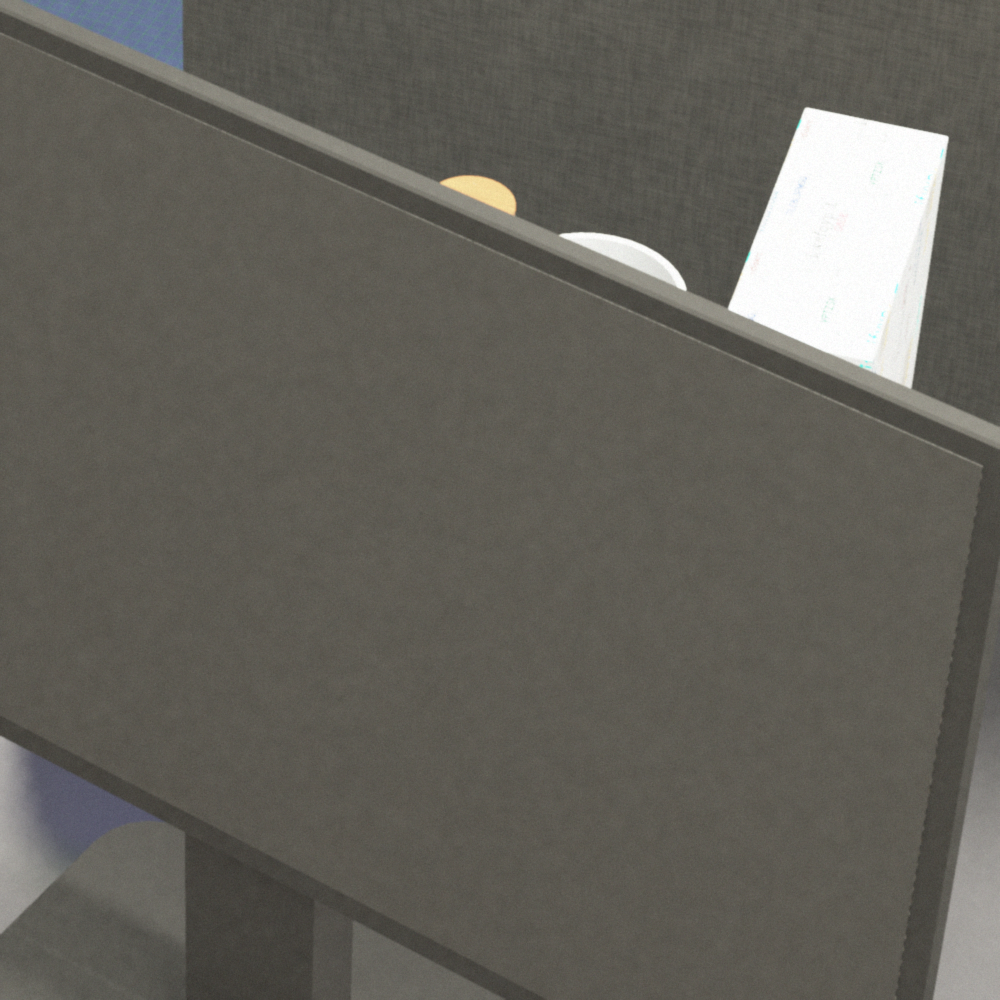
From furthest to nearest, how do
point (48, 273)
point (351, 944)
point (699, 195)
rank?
1. point (699, 195)
2. point (351, 944)
3. point (48, 273)

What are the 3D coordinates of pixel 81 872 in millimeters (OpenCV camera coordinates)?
(-158, 141, 1567)

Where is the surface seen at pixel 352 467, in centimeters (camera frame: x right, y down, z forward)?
(-4.5, -1.0, 127.0)

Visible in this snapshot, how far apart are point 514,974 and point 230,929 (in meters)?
0.139

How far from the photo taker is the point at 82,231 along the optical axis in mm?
1279

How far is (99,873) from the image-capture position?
1568mm

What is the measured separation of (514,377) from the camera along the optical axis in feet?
3.959

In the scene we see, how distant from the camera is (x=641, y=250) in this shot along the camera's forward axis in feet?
5.584

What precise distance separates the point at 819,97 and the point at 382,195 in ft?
2.975

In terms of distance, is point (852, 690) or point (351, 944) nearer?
point (852, 690)

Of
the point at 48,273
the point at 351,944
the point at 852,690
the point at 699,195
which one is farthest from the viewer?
the point at 699,195

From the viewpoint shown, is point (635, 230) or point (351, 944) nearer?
point (351, 944)

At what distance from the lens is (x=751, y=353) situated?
114.8 centimetres

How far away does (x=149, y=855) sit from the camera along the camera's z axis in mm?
1576

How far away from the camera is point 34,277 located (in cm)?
130.5

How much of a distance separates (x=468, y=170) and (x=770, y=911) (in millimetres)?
962

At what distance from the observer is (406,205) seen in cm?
119.2

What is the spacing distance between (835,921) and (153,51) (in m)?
2.098

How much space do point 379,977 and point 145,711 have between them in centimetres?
18.5

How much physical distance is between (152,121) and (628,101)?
0.907 m

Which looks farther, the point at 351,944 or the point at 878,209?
the point at 878,209

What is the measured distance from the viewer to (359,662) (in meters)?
1.323

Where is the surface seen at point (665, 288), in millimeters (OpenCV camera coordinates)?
(46, -59, 1159)
